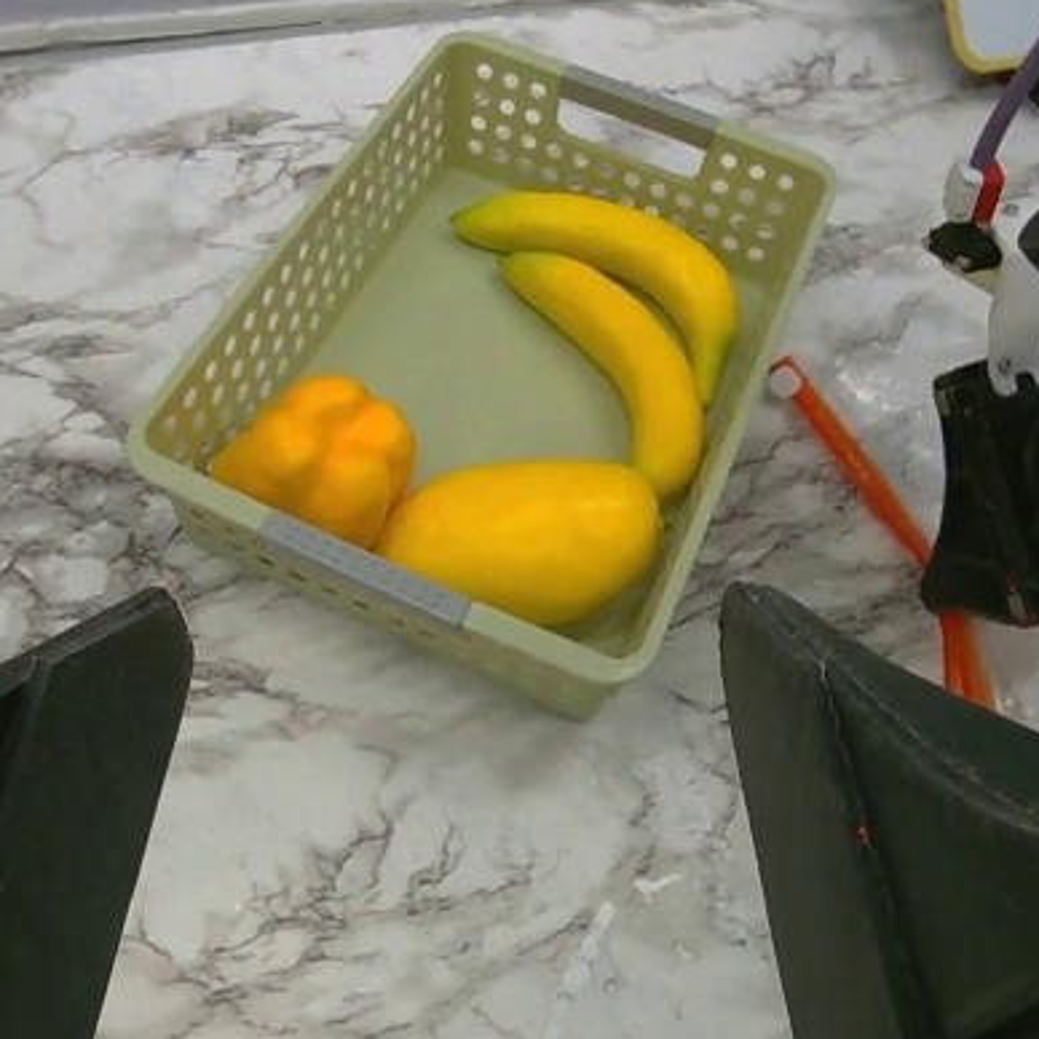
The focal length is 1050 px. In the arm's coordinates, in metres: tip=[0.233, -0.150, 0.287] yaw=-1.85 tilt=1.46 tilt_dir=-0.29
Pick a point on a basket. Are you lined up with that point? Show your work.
Basket: at (365, 290)
Where the gripper would land if it went straight down: (413, 949)
Error right in the image ≈ -0.035 m
Error up in the image ≈ 0.306 m
Image right, in the arm's axes = (cos(yaw), sin(yaw)) = (cos(-1.85), sin(-1.85)) = (-0.276, -0.961)
Image up, in the arm's axes = (-sin(yaw), cos(yaw)) = (0.961, -0.276)
Move = error right * image right + error up * image up = -0.035 * (-0.276, -0.961) + 0.306 * (0.961, -0.276) = (0.304, -0.051) m
Target = tip + move = (0.233, -0.150) + (0.304, -0.051) = (0.537, -0.201) m
Length of the move = sqrt(0.304^2 + (-0.051)^2) = 0.308 m
Lined up (within 0.02 m)? 0.308 >= 0.02, so no
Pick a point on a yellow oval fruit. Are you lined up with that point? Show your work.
Yellow oval fruit: at (542, 542)
Where the gripper would land if it went straight down: (413, 949)
Error right in the image ≈ 0.044 m
Error up in the image ≈ 0.136 m
Image right, in the arm's axes = (cos(yaw), sin(yaw)) = (cos(-1.85), sin(-1.85)) = (-0.276, -0.961)
Image up, in the arm's axes = (-sin(yaw), cos(yaw)) = (0.961, -0.276)
Move = error right * image right + error up * image up = 0.044 * (-0.276, -0.961) + 0.136 * (0.961, -0.276) = (0.119, -0.080) m
Target = tip + move = (0.233, -0.150) + (0.119, -0.080) = (0.352, -0.230) m
Length of the move = sqrt(0.119^2 + (-0.080)^2) = 0.143 m
Lined up (within 0.02 m)? 0.143 >= 0.02, so no
